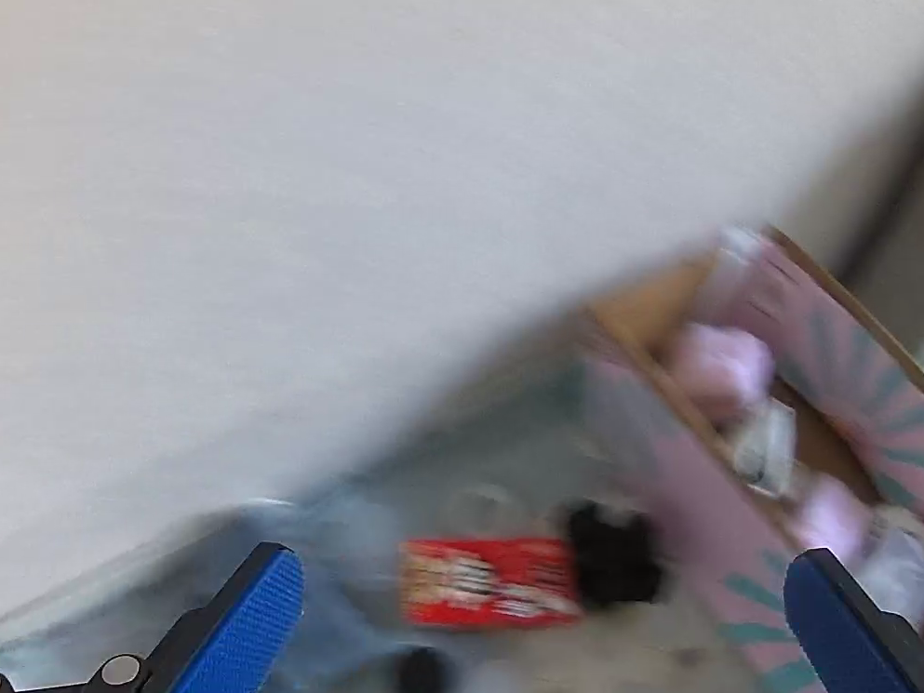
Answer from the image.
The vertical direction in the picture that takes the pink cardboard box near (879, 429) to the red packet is down.
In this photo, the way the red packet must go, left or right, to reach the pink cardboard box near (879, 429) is right.
